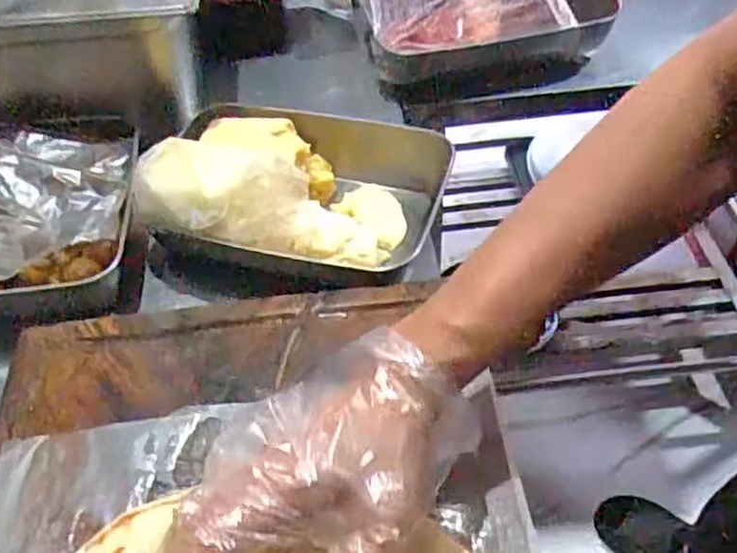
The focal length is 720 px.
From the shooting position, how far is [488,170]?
147.5 centimetres

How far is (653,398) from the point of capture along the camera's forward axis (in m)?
1.370

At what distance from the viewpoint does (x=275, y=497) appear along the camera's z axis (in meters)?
0.297

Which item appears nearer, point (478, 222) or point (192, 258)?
point (192, 258)

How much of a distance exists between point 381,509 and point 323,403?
61mm

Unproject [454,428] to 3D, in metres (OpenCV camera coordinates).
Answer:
(0.045, 0.081, 0.387)

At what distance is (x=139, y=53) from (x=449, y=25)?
0.297 m

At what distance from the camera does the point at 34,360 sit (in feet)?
1.545

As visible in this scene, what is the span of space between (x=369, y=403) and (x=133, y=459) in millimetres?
173

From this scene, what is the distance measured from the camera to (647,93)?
0.352 meters

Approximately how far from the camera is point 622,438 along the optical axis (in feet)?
4.356

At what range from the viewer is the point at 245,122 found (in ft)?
1.940

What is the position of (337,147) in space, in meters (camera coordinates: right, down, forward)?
(-0.027, -0.109, 0.608)

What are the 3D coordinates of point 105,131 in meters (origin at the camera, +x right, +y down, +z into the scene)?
(-0.233, -0.129, 0.628)

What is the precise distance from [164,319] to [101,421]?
8.2cm

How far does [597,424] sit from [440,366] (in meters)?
1.105

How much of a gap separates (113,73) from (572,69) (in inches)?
16.35

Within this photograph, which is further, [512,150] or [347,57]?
[512,150]

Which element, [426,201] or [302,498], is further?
[426,201]

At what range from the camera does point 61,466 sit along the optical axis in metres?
0.414

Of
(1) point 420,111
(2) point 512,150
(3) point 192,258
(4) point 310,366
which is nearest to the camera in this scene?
(4) point 310,366

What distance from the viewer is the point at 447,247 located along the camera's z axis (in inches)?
59.49

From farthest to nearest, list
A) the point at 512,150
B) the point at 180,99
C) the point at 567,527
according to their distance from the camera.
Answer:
the point at 512,150 > the point at 567,527 > the point at 180,99
